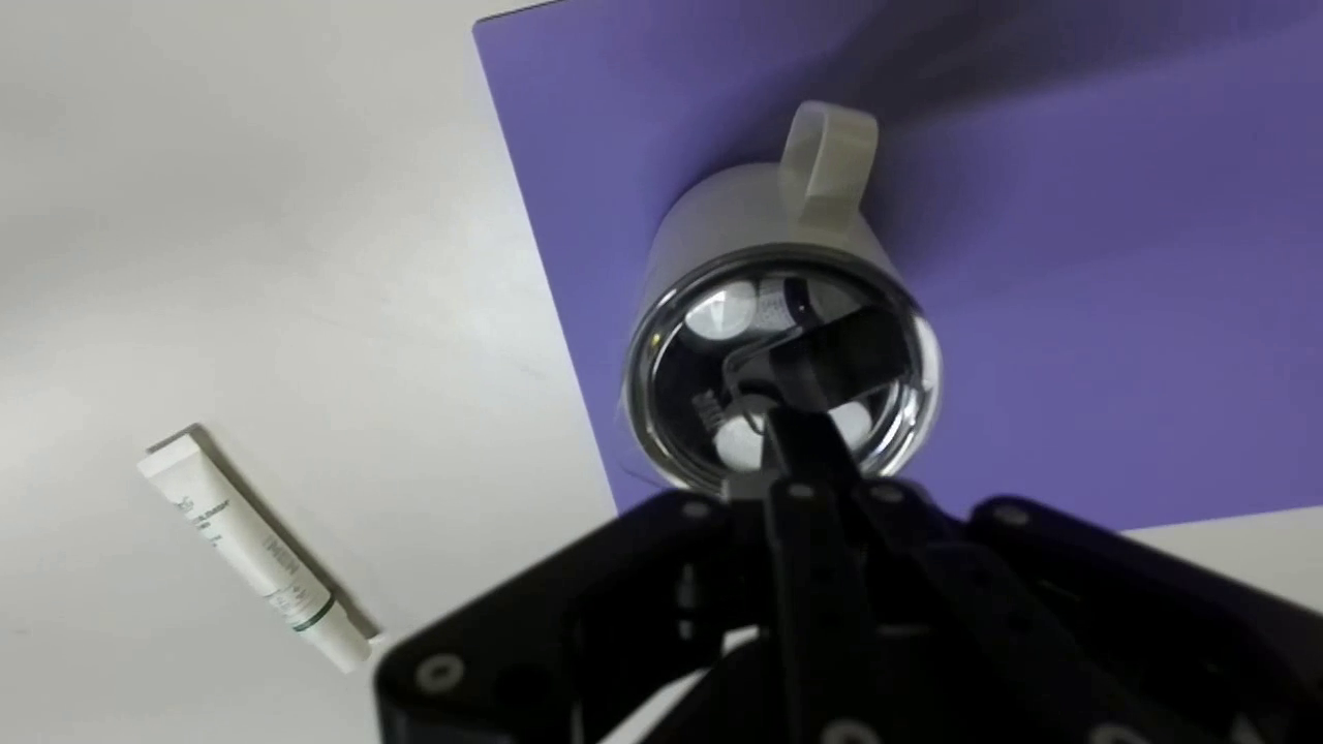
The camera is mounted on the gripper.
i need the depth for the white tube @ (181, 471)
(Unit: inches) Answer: About 13.4 in.
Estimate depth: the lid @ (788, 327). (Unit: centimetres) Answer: About 20.9 cm.
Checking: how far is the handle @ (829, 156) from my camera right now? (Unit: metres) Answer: About 0.191 m.
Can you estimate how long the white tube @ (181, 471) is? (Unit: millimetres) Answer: About 140 mm.
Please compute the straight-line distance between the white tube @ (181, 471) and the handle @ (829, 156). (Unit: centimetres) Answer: About 31.4 cm.
